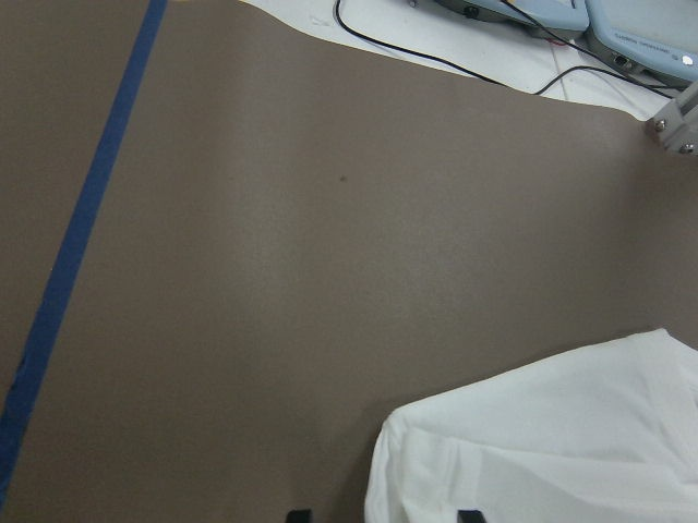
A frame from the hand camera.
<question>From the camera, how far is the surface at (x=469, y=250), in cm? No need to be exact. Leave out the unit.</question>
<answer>29</answer>
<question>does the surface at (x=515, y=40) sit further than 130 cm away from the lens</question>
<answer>No</answer>
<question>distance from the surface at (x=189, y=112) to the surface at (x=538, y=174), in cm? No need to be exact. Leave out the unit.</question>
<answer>22</answer>
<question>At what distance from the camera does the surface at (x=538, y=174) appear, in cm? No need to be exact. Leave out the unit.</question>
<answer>33</answer>
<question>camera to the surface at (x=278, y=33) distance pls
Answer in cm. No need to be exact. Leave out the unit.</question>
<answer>33</answer>
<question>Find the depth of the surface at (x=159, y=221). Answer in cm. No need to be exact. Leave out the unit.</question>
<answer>24</answer>
